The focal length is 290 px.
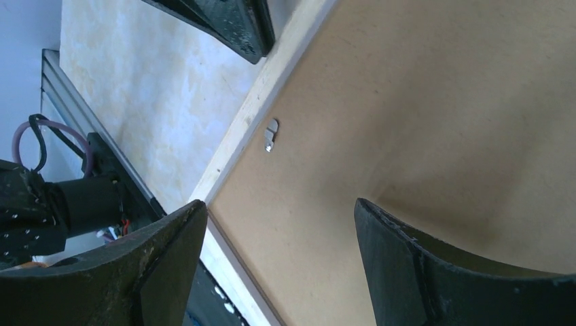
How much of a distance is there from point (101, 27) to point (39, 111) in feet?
0.981

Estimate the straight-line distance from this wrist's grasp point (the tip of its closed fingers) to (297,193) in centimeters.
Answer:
4.0

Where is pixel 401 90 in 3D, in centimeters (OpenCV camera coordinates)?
(5.5, -3.6, 14.2)

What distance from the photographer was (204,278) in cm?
28.1

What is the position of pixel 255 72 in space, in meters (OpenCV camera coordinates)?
(-0.023, -0.065, 0.206)

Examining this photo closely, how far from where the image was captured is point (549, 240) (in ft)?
0.386

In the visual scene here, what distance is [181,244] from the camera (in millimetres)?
111

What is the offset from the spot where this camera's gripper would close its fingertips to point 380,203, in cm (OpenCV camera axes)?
(5.3, 0.0, 0.6)

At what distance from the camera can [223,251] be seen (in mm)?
226

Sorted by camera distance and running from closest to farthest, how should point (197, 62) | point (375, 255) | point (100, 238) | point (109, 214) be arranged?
point (375, 255)
point (197, 62)
point (109, 214)
point (100, 238)

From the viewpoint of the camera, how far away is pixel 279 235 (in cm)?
20.1

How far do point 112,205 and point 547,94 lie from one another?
1.243 ft

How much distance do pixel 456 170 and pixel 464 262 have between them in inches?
2.74

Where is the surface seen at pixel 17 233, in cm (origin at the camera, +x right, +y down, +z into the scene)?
(-23.7, 6.0, 25.4)

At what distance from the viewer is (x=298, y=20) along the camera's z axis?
0.512 ft

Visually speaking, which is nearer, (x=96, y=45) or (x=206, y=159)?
(x=206, y=159)

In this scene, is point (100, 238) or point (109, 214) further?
point (100, 238)

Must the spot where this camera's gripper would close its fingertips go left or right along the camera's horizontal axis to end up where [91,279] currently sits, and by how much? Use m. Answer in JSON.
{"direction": "left", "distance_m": 0.037}

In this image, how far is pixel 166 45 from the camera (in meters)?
0.266

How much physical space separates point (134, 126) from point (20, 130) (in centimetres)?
14.6

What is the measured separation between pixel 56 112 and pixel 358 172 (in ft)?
1.721

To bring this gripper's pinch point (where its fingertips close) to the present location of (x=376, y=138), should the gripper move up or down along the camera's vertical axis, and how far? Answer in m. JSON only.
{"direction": "up", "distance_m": 0.034}

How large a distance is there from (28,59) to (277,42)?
51.8cm

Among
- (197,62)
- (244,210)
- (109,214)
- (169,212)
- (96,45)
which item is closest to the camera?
(244,210)

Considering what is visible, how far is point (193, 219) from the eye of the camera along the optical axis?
0.126m

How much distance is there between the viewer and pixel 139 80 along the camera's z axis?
304 mm

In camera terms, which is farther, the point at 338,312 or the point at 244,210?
the point at 244,210
